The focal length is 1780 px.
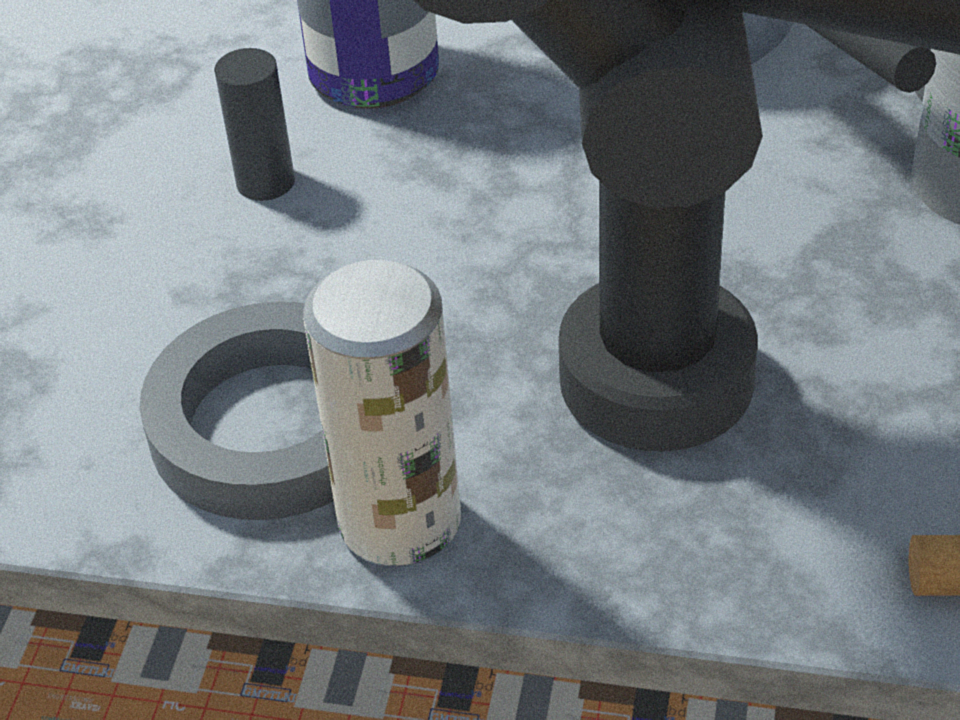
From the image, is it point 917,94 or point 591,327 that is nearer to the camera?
point 591,327

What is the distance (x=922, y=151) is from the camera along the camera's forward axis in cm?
88.5

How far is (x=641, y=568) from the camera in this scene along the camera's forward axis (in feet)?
2.447

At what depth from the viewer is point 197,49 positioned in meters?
1.022

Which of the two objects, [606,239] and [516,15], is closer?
[516,15]

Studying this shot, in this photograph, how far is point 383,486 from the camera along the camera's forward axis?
711 mm

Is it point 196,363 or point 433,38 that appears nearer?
point 196,363

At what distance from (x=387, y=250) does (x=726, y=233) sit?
6.70 inches

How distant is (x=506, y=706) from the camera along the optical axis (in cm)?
145.6

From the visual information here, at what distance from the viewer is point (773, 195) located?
908 mm

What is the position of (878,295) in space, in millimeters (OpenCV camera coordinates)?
(191, -31, 853)

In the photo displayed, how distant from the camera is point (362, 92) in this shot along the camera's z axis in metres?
0.960

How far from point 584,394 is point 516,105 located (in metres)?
0.245

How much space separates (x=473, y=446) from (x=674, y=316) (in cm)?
11.3

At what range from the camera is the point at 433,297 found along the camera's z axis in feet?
2.212

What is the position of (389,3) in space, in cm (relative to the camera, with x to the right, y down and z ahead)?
(-4.7, -18.5, 92.3)

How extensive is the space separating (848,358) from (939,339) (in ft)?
0.148
